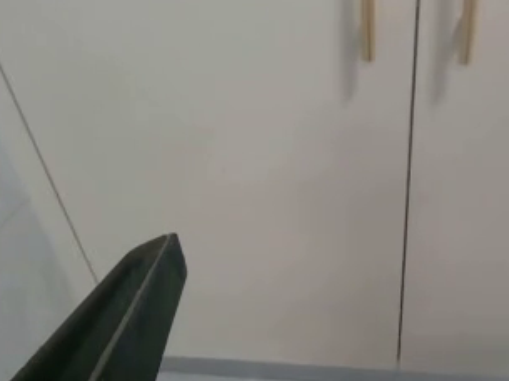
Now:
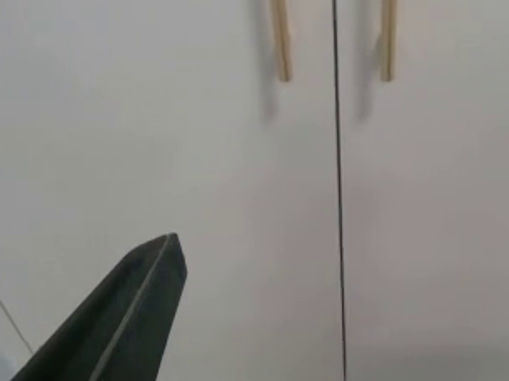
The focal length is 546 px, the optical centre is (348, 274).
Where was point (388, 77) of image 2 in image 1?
[464, 61]
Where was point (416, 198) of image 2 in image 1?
[482, 180]
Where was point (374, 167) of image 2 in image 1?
[444, 148]
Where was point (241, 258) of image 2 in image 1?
[310, 231]
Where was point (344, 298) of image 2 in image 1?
[404, 276]
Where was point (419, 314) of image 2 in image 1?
[476, 297]
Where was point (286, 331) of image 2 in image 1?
[345, 306]
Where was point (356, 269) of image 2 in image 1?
[418, 248]
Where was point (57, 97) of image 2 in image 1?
[158, 70]
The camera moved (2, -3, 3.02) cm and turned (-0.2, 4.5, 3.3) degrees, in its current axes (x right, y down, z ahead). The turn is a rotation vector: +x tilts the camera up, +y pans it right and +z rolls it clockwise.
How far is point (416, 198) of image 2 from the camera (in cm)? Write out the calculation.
Match in image 1: (482, 180)
Lens distortion: small
Without the rotation = (482, 180) rotated by (0.2, -4.5, -3.3) degrees = (432, 173)
Shift in y = 173 − 198 = -25 px
Pixels from centre = 173 − 274 = -101 px
Depth = (focal length × move down − pixels from centre × move ahead) ÷ shift = (546 × (-3) − (-101) × 3.02) ÷ (-25) = (-1638 − (-305.02)) ÷ (-25) = -1332.98 ÷ (-25) = 53.3 cm
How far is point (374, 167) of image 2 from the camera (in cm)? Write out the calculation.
Match in image 1: (444, 148)
Lens distortion: small
Without the rotation = (444, 148) rotated by (0.2, -4.5, -3.3) degrees = (393, 143)
Shift in y = 143 − 167 = -24 px
Pixels from centre = 143 − 274 = -131 px
Depth = (focal length × move down − pixels from centre × move ahead) ÷ shift = (546 × (-3) − (-131) × 3.02) ÷ (-24) = (-1638 − (-395.62)) ÷ (-24) = -1242.38 ÷ (-24) = 51.8 cm
